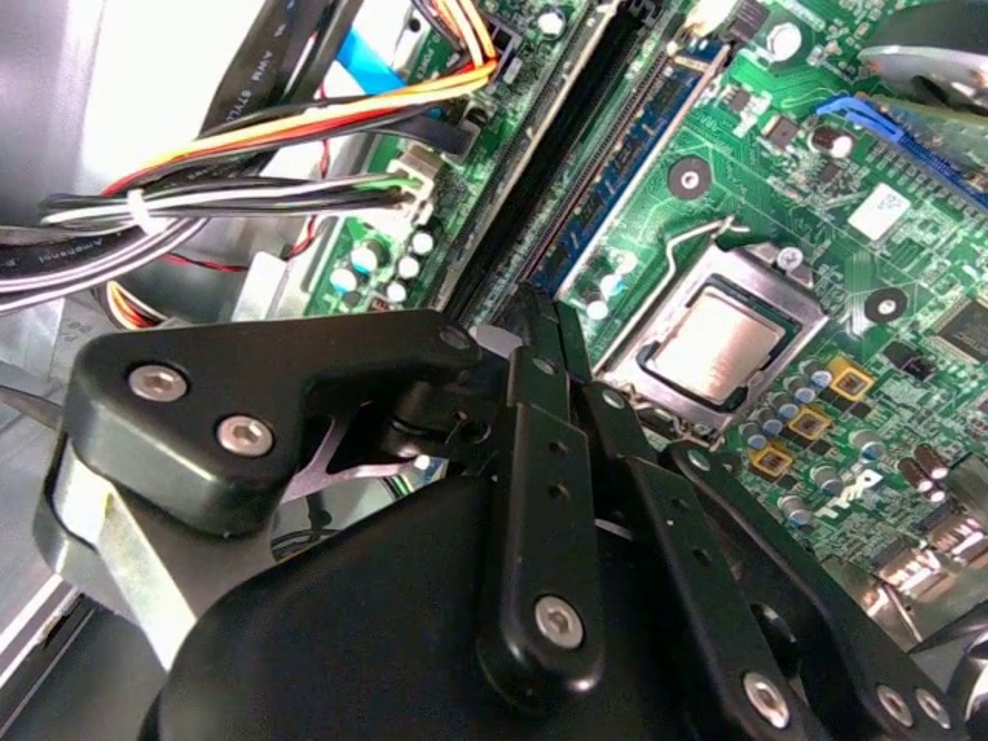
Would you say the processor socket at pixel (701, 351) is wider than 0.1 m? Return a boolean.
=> false
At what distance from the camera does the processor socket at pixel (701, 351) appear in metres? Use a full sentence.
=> From the lens, the processor socket at pixel (701, 351) is about 0.192 m away.
